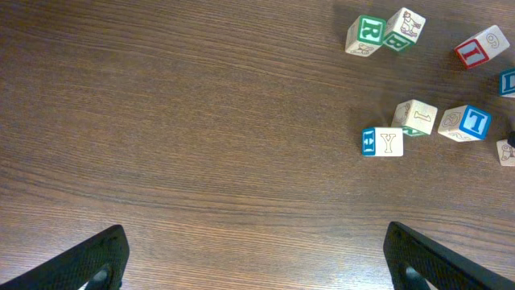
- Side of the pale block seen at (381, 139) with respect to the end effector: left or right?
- For the pale block seen at (381, 139), it's right.
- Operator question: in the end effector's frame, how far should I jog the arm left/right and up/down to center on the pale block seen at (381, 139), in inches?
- Move 5.1 in right and 1.7 in down.
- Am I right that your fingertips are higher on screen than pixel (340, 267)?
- Yes.
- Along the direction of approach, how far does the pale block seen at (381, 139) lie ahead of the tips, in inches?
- 7.0 in in the pointing direction.
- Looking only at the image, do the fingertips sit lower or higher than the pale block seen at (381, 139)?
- In the image, the fingertips appear lower than the pale block seen at (381, 139).
